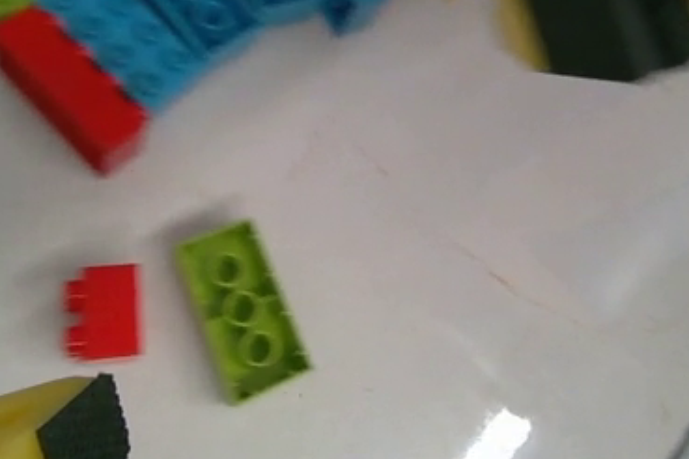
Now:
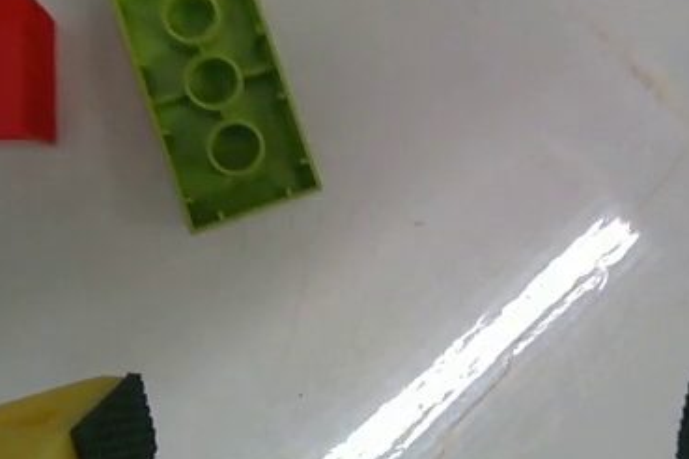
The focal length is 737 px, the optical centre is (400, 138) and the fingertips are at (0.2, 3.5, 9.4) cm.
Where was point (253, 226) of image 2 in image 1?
[270, 399]
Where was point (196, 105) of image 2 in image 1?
[233, 324]
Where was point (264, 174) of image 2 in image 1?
[275, 364]
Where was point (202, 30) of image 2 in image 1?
[234, 278]
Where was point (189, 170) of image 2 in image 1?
[230, 365]
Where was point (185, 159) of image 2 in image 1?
[227, 358]
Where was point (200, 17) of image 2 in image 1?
[232, 270]
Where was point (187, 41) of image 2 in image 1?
[226, 285]
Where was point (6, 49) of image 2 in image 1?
[132, 300]
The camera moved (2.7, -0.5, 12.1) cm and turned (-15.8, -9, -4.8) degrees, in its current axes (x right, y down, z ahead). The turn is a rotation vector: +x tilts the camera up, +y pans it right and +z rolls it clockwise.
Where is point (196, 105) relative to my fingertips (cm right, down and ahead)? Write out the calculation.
Same point in image 1: (233, 324)
Lens distortion: small
Without the rotation = (233, 324) rotated by (15.8, 9, 4.8) degrees = (349, 106)
Shift in x = 349 - 196 = 153 px
Pixels from centre = 349 - 400 = -51 px
Depth = (focal length * move right - pixels from centre * move ahead) / shift = (737 * 2.7 - (-51) * 12.1) / 153 = (1989.9 - (-617.1)) / 153 = 2607 / 153 = 17.0 cm
Right of the camera = (x - centre x) * depth / focal length = (196 - 400) * 17.0 / 737 = -4.7 cm
Down from the camera = (y - centre y) * depth / focal length = (105 - 138) * 17.0 / 737 = -0.8 cm
Offset = (right, down, depth) - fingertips = (-4.7, -0.8, 17.0) - (0.2, 3.5, 9.4) = (-4.9, -4.3, 7.6) cm
Between the fingers? no
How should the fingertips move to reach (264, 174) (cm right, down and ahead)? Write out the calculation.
Same point in image 1: (275, 364)
Lens distortion: small
Without the rotation = (275, 364) rotated by (15.8, 9, 4.8) degrees = (386, 146)
Shift in x = 386 - 264 = 122 px
Pixels from centre = 386 - 400 = -14 px
Depth = (focal length * move right - pixels from centre * move ahead) / shift = (737 * 2.7 - (-14) * 12.1) / 122 = (1989.9 - (-169.4)) / 122 = 2159.3 / 122 = 17.7 cm
Right of the camera = (x - centre x) * depth / focal length = (264 - 400) * 17.7 / 737 = -3.3 cm
Down from the camera = (y - centre y) * depth / focal length = (174 - 138) * 17.7 / 737 = 0.9 cm
Offset = (right, down, depth) - fingertips = (-3.3, 0.9, 17.7) - (0.2, 3.5, 9.4) = (-3.5, -2.6, 8.3) cm
Between the fingers? no
